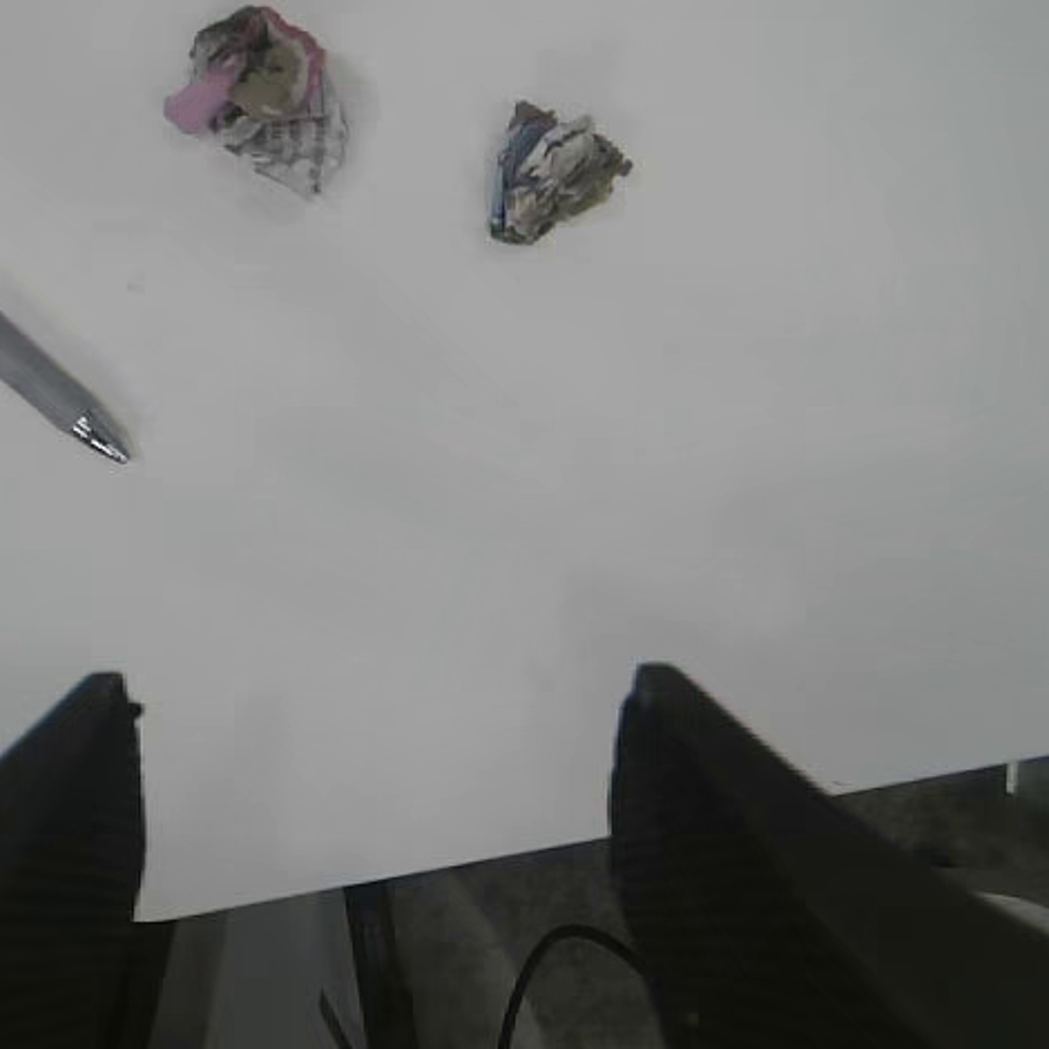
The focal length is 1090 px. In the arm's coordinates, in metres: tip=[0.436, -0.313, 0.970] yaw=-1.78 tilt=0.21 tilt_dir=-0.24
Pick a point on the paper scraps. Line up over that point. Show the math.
Paper scraps: at (262, 79)
Going straight down, the gripper lands at: (354, 417)
Gap right in the picture ~ -0.022 m
Gap up in the picture ~ 0.084 m
Picture right, in the arm's axes = (cos(yaw), sin(yaw)) = (cos(-1.78), sin(-1.78)) = (-0.208, -0.978)
Picture up, in the arm's axes = (-sin(yaw), cos(yaw)) = (0.978, -0.208)
Move = gap right * picture right + gap up * picture up = -0.022 * (-0.208, -0.978) + 0.084 * (0.978, -0.208) = (0.087, 0.004) m
Target = tip + move = (0.436, -0.313) + (0.087, 0.004) = (0.523, -0.309) m
Distance to move = sqrt(0.087**2 + 0.004**2) = 0.087 m
Lined up to begin with (within 0.02 m)? 0.087 >= 0.02, so no
